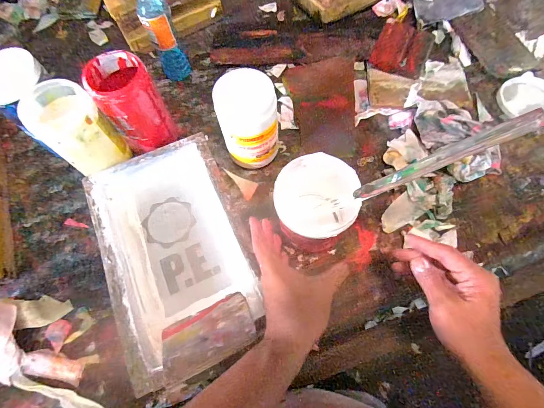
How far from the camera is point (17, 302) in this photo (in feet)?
1.492

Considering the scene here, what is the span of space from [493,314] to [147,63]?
773 mm

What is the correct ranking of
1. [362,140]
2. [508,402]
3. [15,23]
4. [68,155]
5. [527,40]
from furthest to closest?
[15,23], [527,40], [362,140], [68,155], [508,402]

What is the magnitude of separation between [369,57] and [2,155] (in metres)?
0.752

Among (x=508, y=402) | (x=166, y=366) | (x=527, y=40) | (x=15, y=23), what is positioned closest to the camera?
(x=508, y=402)

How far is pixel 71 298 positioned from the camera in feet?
1.615

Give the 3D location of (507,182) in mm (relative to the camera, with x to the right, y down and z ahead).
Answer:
(415, -37, 539)

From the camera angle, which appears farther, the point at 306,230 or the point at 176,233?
the point at 176,233

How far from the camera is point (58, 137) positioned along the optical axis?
0.456 meters

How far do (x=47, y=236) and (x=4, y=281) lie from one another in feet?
0.295

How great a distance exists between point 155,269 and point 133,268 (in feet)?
0.116

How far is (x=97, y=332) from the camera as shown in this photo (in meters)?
0.467

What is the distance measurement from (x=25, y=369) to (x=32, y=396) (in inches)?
1.63

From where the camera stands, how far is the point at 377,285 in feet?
1.593

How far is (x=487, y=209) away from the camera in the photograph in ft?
1.718

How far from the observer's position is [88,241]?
53.0cm

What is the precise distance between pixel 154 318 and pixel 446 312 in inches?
15.44

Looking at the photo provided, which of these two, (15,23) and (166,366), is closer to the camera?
(166,366)

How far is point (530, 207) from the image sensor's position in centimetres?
52.0

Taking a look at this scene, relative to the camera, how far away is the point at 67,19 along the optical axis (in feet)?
2.527

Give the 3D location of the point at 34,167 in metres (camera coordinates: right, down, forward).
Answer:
(-0.466, -0.072, 0.601)

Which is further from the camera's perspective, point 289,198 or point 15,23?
point 15,23

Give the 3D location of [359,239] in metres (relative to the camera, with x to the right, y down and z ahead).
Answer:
(0.145, 0.058, 0.506)
